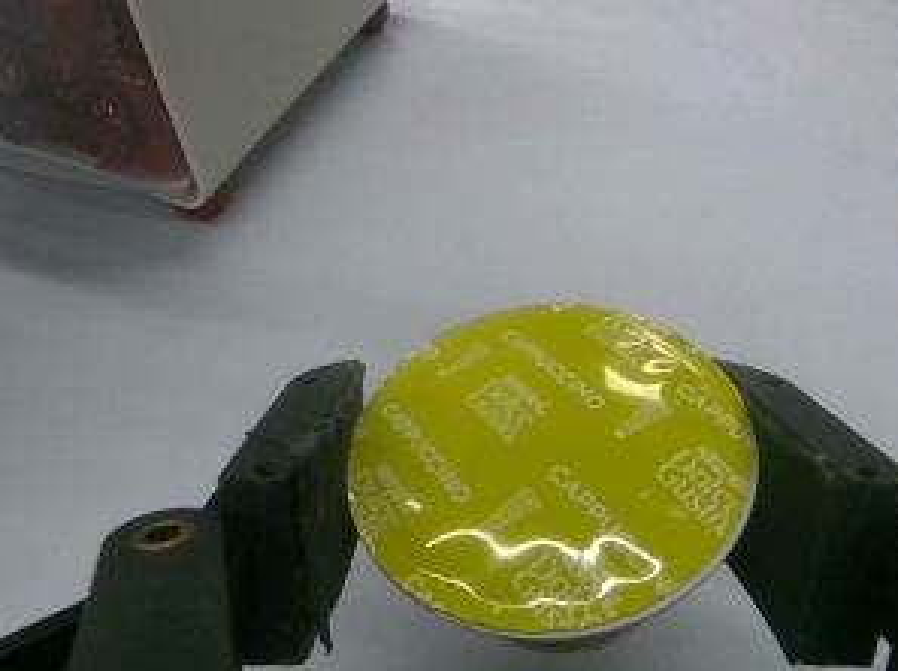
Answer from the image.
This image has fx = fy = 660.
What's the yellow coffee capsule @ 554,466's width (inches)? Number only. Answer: 1.9
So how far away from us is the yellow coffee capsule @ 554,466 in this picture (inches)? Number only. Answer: 3.1
